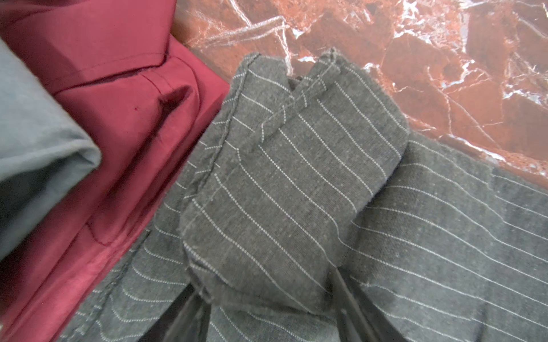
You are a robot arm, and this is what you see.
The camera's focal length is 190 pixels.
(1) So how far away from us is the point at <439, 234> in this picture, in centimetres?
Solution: 10.0
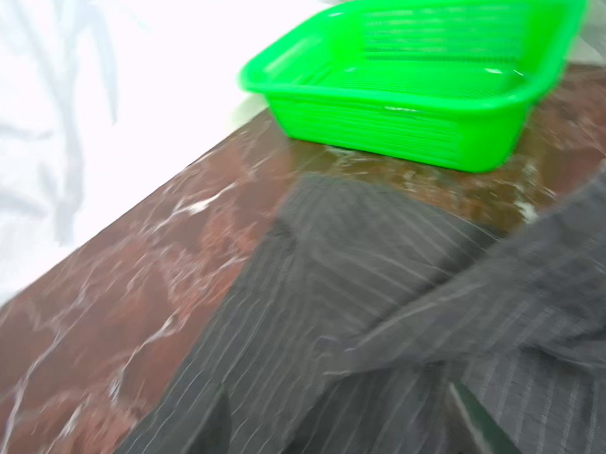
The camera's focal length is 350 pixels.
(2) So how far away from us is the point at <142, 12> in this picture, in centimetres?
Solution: 48.3
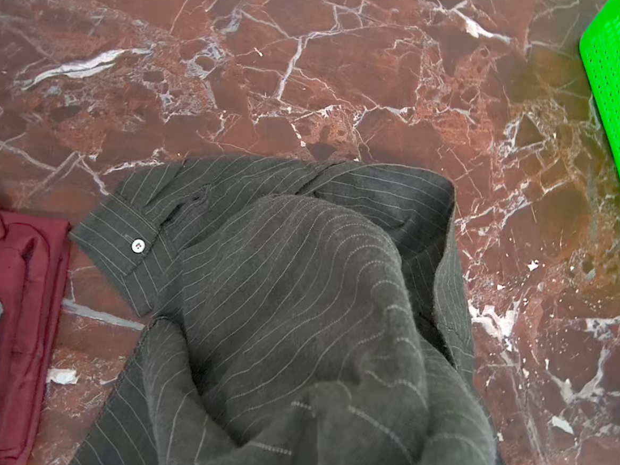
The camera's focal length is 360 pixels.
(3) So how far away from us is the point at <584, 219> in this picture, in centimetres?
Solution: 41.4
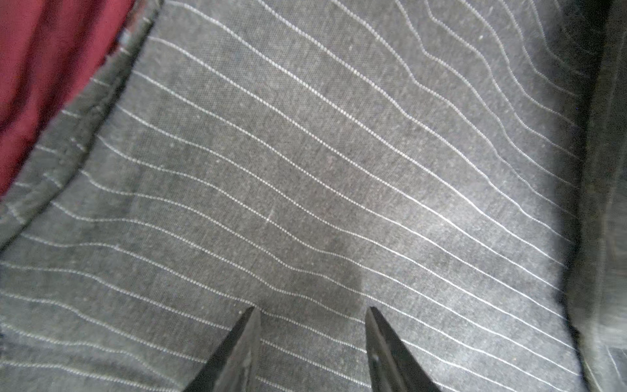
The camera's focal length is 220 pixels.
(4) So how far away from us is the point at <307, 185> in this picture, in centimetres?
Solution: 9.5
